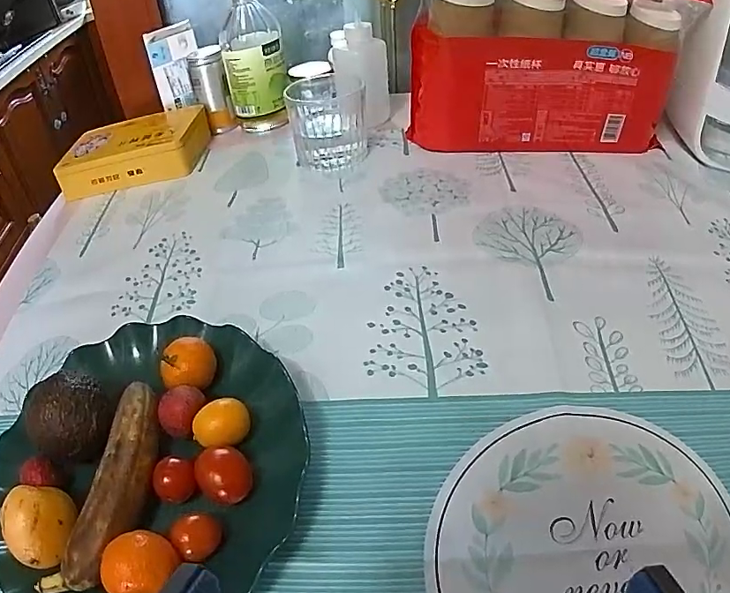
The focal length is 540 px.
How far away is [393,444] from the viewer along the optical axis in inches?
12.89

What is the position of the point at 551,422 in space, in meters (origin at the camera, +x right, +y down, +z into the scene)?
(0.120, 0.078, 0.329)

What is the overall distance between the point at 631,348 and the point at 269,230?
0.33 metres

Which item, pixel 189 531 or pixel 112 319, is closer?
pixel 189 531

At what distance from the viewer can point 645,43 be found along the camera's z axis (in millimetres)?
465

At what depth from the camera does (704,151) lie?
0.55 m

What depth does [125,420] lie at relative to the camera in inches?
12.32

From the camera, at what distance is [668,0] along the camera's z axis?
1.464ft

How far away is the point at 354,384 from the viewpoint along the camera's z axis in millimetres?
364

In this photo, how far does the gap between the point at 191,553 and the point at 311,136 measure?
0.42 metres

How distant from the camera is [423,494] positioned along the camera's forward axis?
0.30 metres

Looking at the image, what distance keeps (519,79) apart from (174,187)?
0.38 metres

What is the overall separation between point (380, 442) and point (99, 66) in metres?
2.22

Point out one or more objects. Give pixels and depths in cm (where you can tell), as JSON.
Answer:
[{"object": "avocado", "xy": [67, 414], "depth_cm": 30.0}, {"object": "glass", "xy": [327, 123]}, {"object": "yellow mango", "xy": [38, 526], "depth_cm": 25.3}, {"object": "yellow tin", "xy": [133, 153], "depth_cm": 57.6}, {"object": "dark green plate", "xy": [279, 436], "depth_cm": 32.1}, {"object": "brown banana", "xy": [116, 484], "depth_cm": 27.9}]

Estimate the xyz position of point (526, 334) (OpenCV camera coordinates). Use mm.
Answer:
(117, 26, 383)

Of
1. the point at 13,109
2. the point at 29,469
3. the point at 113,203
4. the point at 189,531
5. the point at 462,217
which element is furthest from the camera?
the point at 13,109

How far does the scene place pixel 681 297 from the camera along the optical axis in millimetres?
402

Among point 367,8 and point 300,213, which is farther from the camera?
point 367,8
